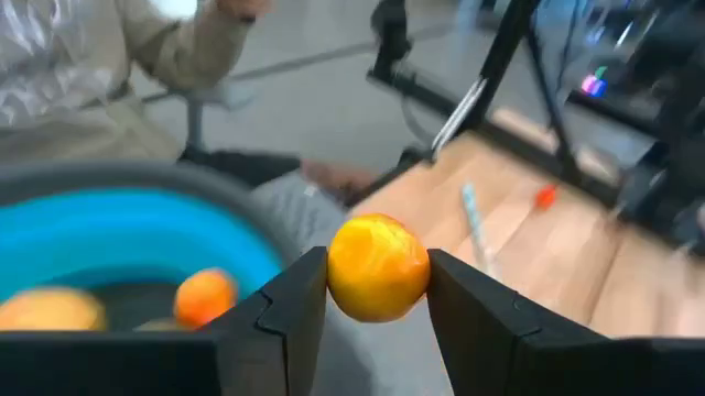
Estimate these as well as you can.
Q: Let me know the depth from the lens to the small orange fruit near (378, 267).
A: About 9.3 cm.
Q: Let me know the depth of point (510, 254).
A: About 52.1 cm.
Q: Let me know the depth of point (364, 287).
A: About 9.3 cm.
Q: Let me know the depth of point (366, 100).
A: About 262.2 cm.
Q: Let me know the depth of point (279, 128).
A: About 218.5 cm.
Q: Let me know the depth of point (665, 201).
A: About 58.5 cm.
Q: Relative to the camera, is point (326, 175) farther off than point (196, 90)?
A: No.
